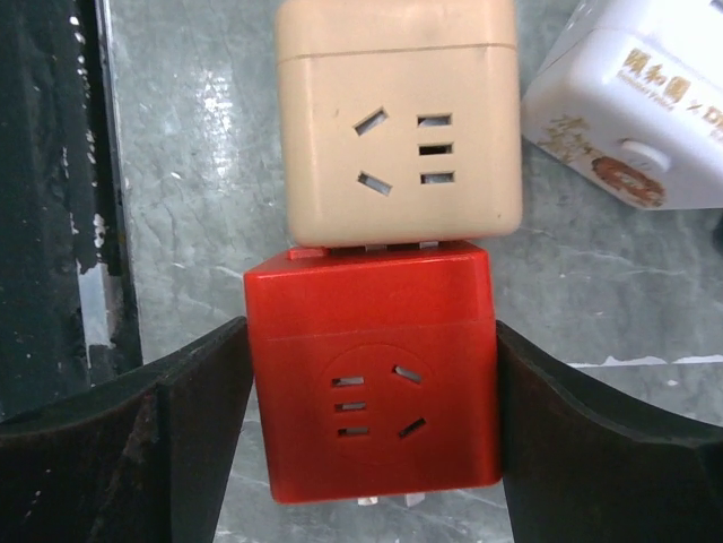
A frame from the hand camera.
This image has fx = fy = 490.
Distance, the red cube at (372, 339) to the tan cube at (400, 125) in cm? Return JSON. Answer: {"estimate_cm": 4.9}
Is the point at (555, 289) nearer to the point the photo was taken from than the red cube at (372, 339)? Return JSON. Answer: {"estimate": false}
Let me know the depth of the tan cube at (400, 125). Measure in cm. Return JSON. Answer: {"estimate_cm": 10.9}
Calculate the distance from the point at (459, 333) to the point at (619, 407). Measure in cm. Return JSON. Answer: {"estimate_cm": 4.1}
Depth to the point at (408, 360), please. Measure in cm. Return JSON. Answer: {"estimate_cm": 11.5}
